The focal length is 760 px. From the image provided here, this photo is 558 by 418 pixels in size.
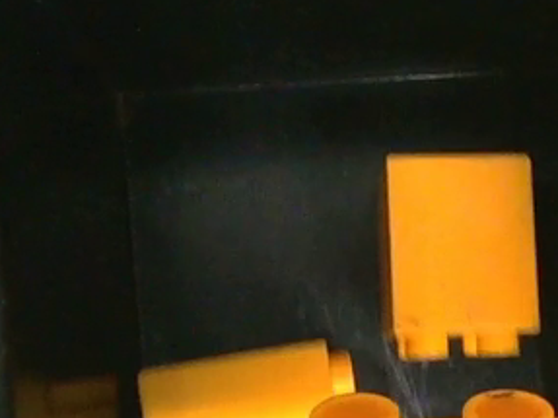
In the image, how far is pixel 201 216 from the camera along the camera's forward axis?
0.195m

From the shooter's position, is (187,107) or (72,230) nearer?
(72,230)

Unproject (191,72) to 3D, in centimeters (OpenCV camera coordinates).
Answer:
(-2.0, -3.2, 19.0)

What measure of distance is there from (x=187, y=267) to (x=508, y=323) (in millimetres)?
80

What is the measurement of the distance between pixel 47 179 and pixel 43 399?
0.039 metres

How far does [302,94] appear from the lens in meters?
0.199

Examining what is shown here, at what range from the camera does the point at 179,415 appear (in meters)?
0.154

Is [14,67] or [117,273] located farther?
[117,273]

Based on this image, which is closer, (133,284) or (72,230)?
(72,230)

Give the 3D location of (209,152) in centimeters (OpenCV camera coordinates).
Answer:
(-1.7, -1.3, 19.8)

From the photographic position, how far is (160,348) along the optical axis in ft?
0.619

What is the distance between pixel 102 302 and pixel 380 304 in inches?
2.57

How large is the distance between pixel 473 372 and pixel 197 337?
69 mm

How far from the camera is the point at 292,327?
0.188 meters

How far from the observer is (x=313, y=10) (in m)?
0.160

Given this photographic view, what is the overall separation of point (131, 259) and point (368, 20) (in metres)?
0.080

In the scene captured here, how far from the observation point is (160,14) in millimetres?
158

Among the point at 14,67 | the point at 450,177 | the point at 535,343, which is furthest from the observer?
the point at 535,343

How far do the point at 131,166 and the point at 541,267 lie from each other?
104 millimetres

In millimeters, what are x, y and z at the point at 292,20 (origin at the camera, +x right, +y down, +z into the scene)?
(3, -39, 164)

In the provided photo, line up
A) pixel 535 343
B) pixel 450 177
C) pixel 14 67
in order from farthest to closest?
pixel 535 343
pixel 450 177
pixel 14 67

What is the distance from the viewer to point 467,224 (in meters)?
0.158

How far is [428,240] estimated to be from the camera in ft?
0.518
